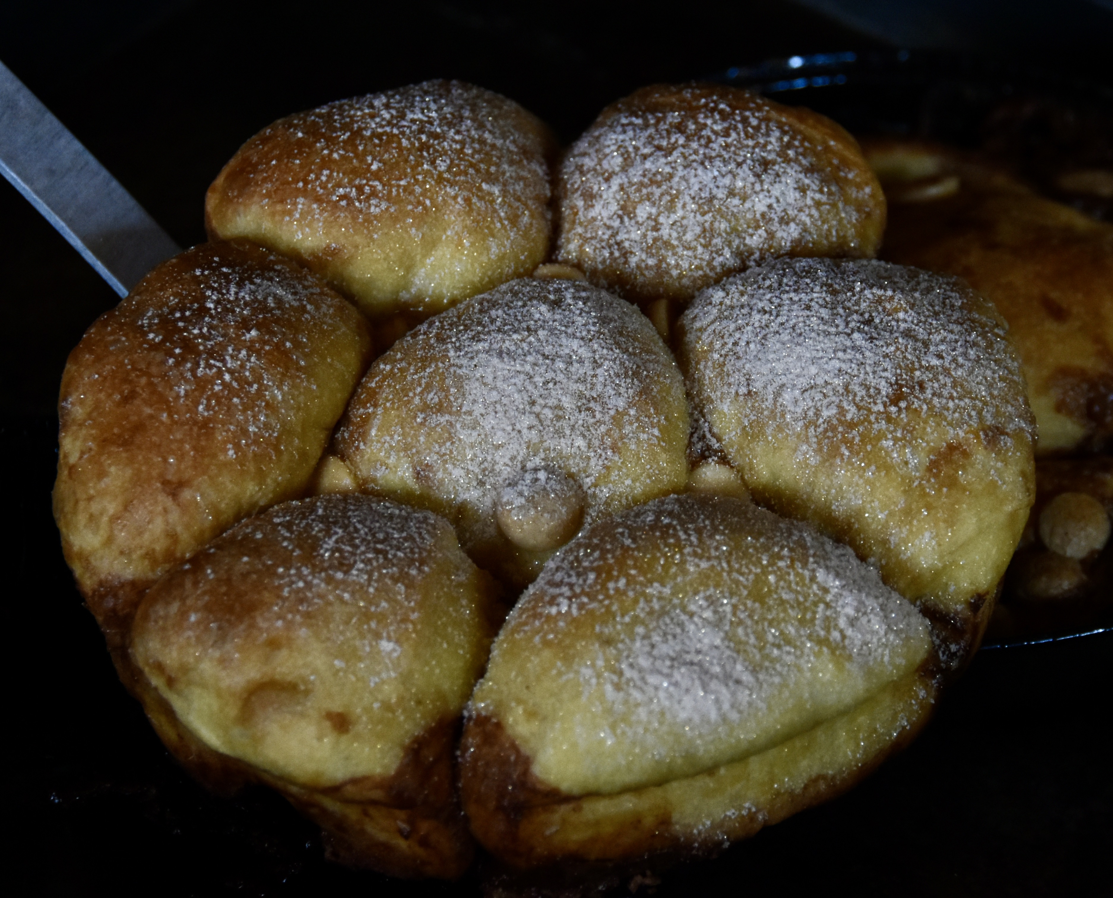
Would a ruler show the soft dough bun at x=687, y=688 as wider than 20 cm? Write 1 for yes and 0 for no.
0
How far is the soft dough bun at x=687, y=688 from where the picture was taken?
25.5 cm or so.
